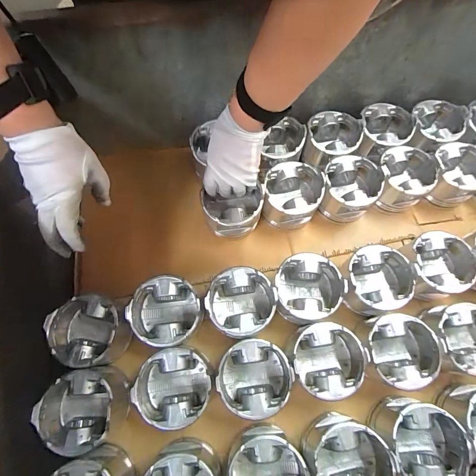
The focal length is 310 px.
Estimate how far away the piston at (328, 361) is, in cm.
45.6
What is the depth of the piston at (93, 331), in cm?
46.3
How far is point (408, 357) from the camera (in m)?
0.418
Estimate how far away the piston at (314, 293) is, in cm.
48.6
